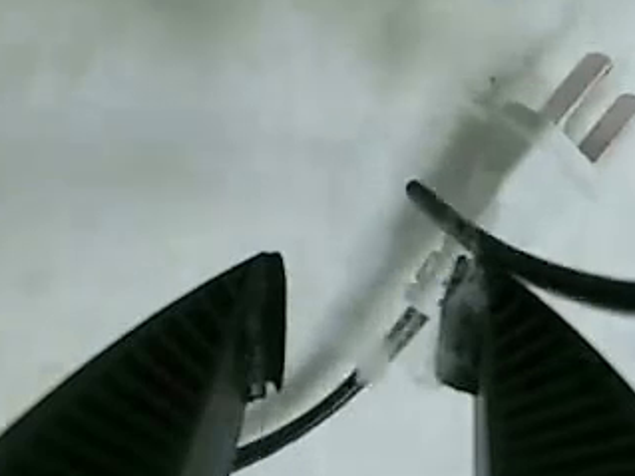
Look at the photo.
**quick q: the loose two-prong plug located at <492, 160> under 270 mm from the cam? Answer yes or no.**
Yes.

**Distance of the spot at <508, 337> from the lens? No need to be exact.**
116 mm.

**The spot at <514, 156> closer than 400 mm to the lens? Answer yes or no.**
Yes.

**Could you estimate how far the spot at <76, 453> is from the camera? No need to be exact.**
95 mm.

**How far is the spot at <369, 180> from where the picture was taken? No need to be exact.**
161 mm.

